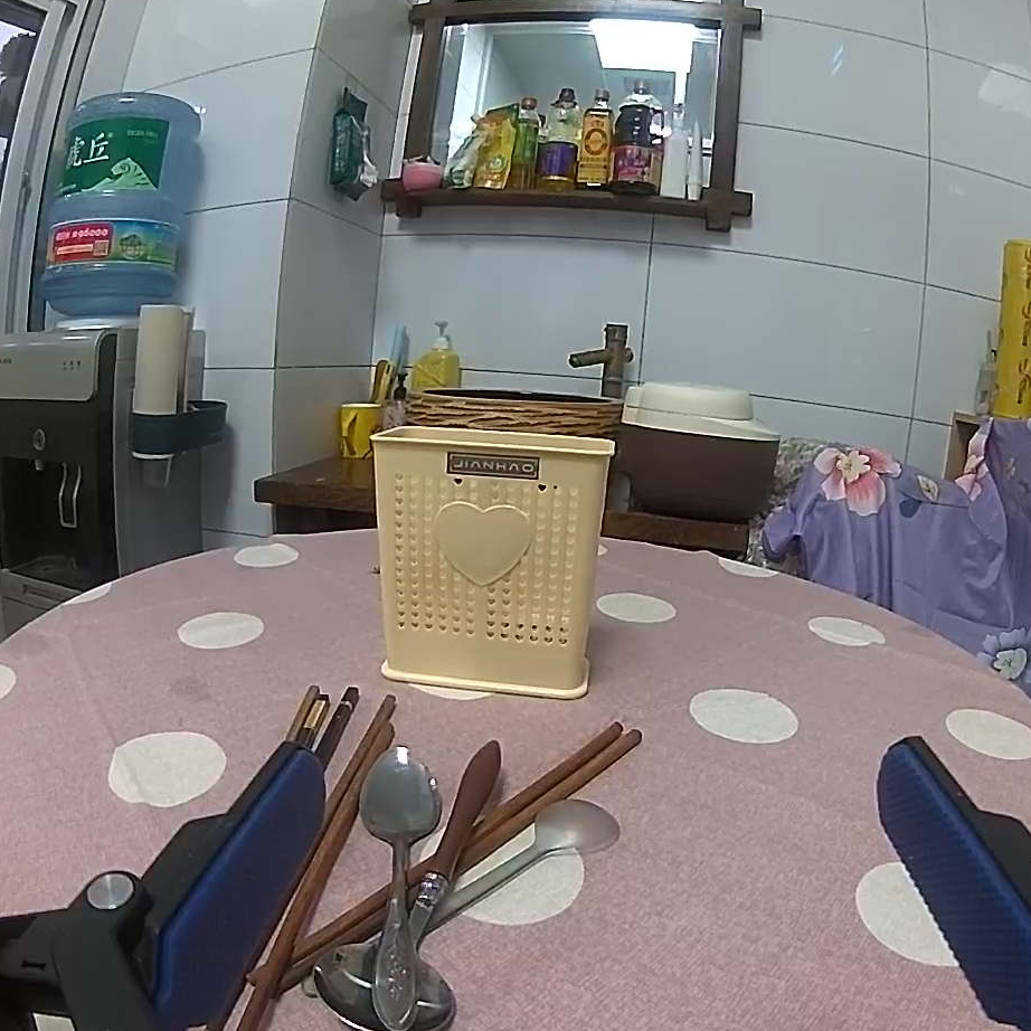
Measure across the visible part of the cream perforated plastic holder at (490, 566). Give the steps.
Physical size ≈ 13.0 cm
Edges: (381, 553), (595, 569)
Apparent size = √((595 - 381)² + (569 - 553)²) = 215 px
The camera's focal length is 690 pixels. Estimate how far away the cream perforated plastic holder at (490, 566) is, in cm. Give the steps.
Depth = focal length · physical size / apparent size = 690 · 13.0 / 215 = 41.7 cm
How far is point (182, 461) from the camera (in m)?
1.028
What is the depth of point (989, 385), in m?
1.260
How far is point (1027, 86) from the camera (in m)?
1.105
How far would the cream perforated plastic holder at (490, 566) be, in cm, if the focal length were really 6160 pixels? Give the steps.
Depth = focal length · physical size / apparent size = 6160 · 13.0 / 215 = 372.5 cm
